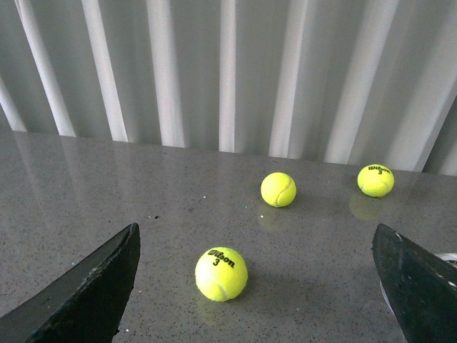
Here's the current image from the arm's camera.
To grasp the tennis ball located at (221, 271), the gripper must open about 65 millimeters.
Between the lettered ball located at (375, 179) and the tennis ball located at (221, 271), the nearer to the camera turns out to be the tennis ball.
